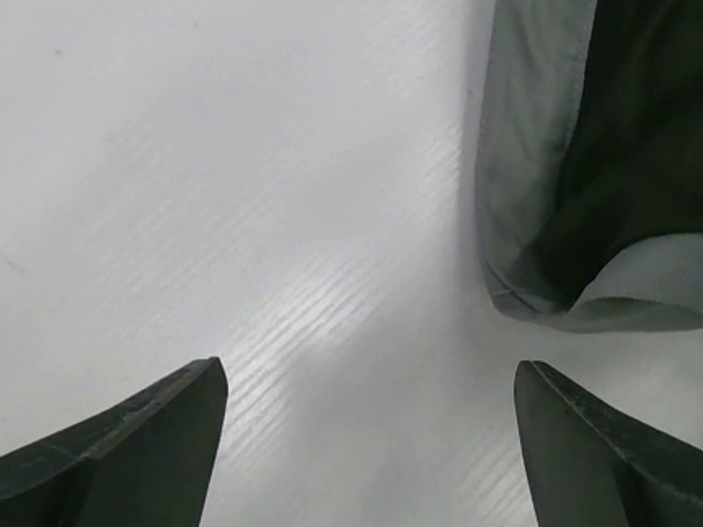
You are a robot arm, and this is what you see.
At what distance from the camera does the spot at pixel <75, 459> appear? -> 0.090 m
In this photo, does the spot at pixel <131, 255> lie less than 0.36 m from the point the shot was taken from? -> yes
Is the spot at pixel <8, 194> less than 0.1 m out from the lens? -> no
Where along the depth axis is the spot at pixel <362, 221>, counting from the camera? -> 0.272 m
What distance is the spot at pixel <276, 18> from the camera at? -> 0.283 m
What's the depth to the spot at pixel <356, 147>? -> 0.276 m
